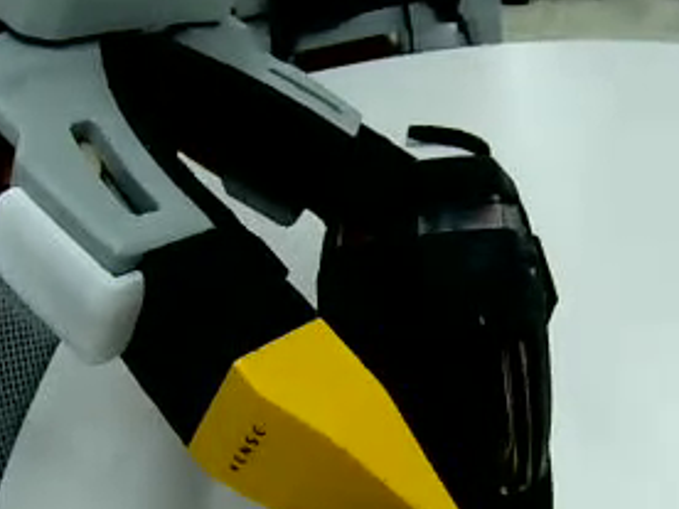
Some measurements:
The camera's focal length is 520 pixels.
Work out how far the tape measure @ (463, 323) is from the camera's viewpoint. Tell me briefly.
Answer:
3.3 inches.
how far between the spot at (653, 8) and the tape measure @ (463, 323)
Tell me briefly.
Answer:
Around 139.7 inches.
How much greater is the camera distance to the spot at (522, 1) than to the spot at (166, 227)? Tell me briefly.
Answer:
Roughly 114.9 inches.
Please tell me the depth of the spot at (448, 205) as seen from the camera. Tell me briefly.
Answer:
I'd estimate 4.0 inches.
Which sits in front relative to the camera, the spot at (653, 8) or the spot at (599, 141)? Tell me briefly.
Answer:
The spot at (599, 141) is nearer.
